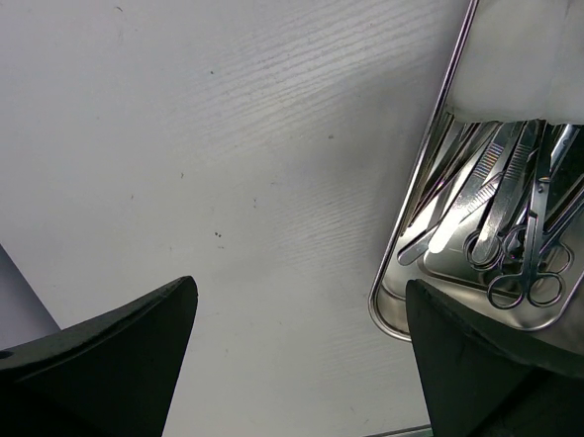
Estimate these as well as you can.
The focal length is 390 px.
- On which side, left or right, of the fingers is the scissors at x=529, y=276?
- right
- sideways offset the cloth at x=533, y=63 vs gripper
- right 0.123 m
- What is the remaining forward travel for the fingers to reach the scissors at x=529, y=276?
- 0.074 m
- If we only count the gripper's forward direction, how far is the cloth at x=533, y=63 from the fingertips?
- 0.131 m
